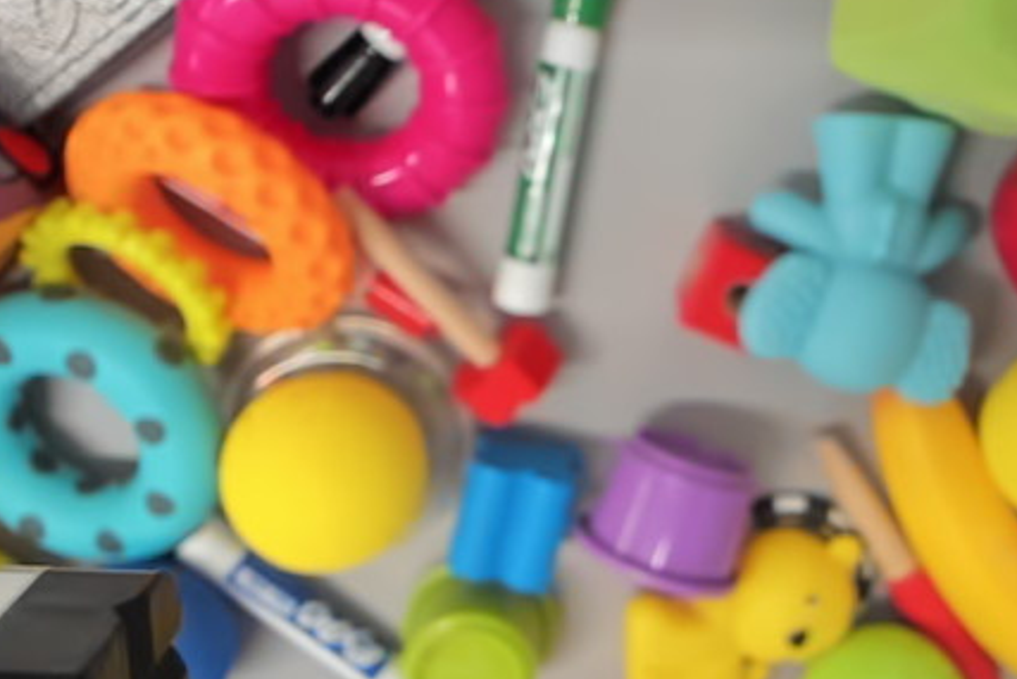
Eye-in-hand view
**Question:** To protect a centred gripper from the purple cup at pixel (672, 508), on which side should a bumper pad go, left or right?
A. right
B. left
**Answer:** A

**Question:** If the image were mirrored left-to-right, which side would the yellow banana at pixel (982, 551) be on relative to the purple cup at pixel (672, 508), right or left?
A. right
B. left
**Answer:** B

**Question:** Is the list [the green marker at pixel (551, 125), the red block at pixel (720, 282)] already sorted by image x from largest to smallest, with x growing rightward?
A. no
B. yes
**Answer:** A

**Question:** Suppose the image is rotated so its left edge becomes the top edge. Would the yellow banana at pixel (982, 551) be below or above the green marker at pixel (551, 125)?
A. above
B. below
**Answer:** B

**Question:** For someone facing the lens head-on, which arm, right or left, would have to reach across their body to touch the yellow ball at pixel (322, 465)?
A. right
B. left
**Answer:** B

**Question:** The light blue bear at pixel (863, 260) would end up on which side, right or left, if the picture were turned through 180°?
A. left
B. right
**Answer:** A

